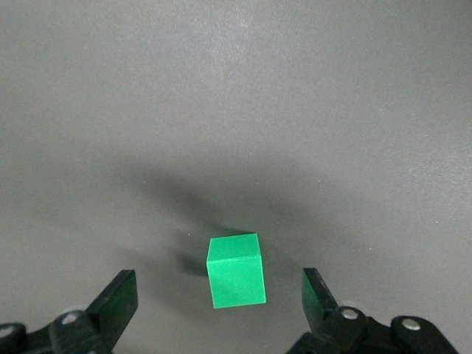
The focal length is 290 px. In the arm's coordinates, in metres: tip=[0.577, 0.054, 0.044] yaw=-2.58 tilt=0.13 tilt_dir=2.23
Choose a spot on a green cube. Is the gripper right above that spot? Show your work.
Green cube: pixel (234, 259)
Spot straight below the gripper: (221, 276)
Gap right in the picture ≈ 0.008 m
Gap up in the picture ≈ 0.011 m
Picture right, in the arm's axes = (cos(yaw), sin(yaw)) = (cos(-2.58), sin(-2.58)) = (-0.846, -0.533)
Picture up, in the arm's axes = (-sin(yaw), cos(yaw)) = (0.533, -0.846)
Move = gap right · picture right + gap up · picture up = 0.008 · (-0.846, -0.533) + 0.011 · (0.533, -0.846) = (-0.001, -0.014) m
Goal = tip + move = (0.577, 0.054) + (-0.001, -0.014) = (0.576, 0.040) m
Distance to move = √((-0.001)² + (-0.014)²) = 0.014 m
Lined up (within 0.02 m)? 0.014 < 0.02, so yes
